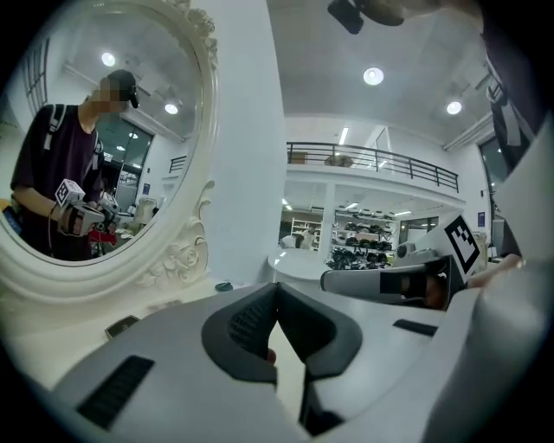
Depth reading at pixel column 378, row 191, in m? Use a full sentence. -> Measured from the camera, pixel column 378, row 191 is 3.36 metres away.
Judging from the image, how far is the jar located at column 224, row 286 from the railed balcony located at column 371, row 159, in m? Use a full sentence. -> The direct distance between the jar located at column 224, row 286 and the railed balcony located at column 371, row 159 works out to 5.01 metres.
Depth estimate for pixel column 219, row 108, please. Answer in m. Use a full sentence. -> From the lens, pixel column 219, row 108 is about 0.33 metres away.
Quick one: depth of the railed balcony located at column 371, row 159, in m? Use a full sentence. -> In this image, the depth of the railed balcony located at column 371, row 159 is roughly 3.49 metres.
